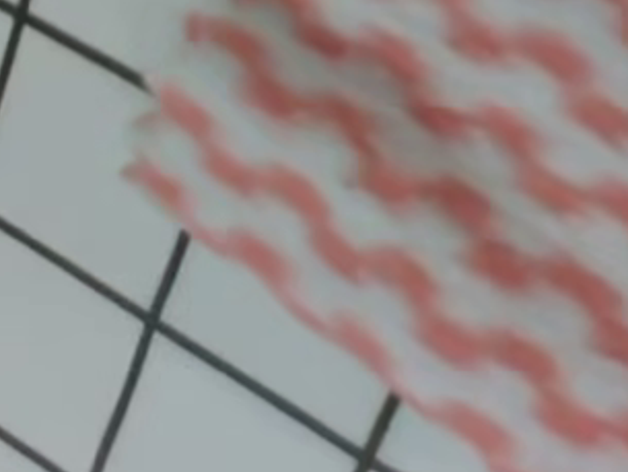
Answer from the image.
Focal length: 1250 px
### Is the surface at [554, 62] nearer than 10 centimeters to the camera or not? Yes or no?
no

### Estimate the camera's range to the surface at [501, 262]. Answer in centimetres.
18.4

### What's the camera's distance to the surface at [577, 442] in centimetres?
18.3

### From the surface at [141, 215], how far is the surface at [577, 442] in centimetres?
8.2

### Find the depth of the surface at [295, 277]. Answer in centimetres.
19.9

### What's the distance to the surface at [517, 402] from the camera position in centimetres?
18.6

### What distance separates the surface at [141, 215] from the camera in centimetres?
21.3

### Give me the range from the camera to the surface at [258, 27]. Answer in centimetres.
19.5

